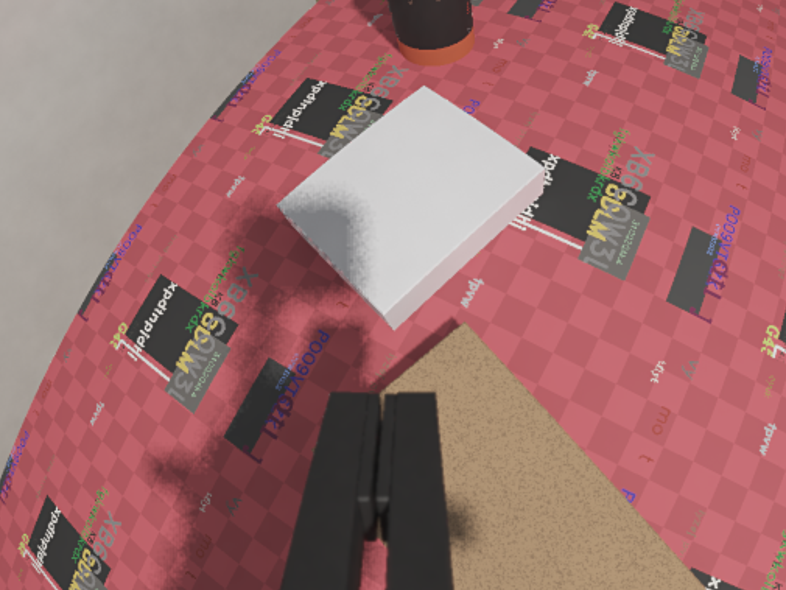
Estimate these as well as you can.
is it lined up with the bottle near (428, 5) within 2 inches or not No.
Which is the closer one to the gripper tips, the box near (550, 530) or the box near (413, 201)? The box near (550, 530).
sideways offset pixel (550, 72) vs gripper Right 3.5 inches.
Can you see if pixel (235, 407) is left of the fingertips? Yes.
Suppose you drive the end effector forward by 1 inch. Would you still come up short of pixel (139, 484)? Yes.
If the gripper moves 4 inches in the direction it points, is it still short of pixel (550, 72), or not? Yes.
